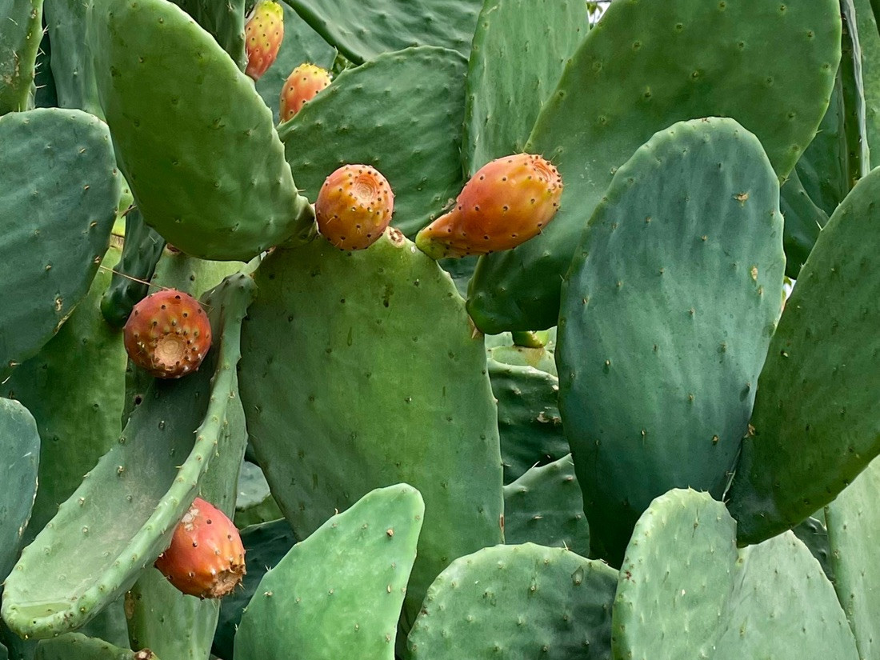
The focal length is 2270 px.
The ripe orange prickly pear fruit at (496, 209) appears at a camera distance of 1.30 m.
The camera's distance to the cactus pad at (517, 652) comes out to 1.19 m.
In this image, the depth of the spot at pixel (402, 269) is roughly 1.31 m.
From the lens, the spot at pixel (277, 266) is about 1.32 m away.
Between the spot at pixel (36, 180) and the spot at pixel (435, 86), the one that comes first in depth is the spot at pixel (36, 180).
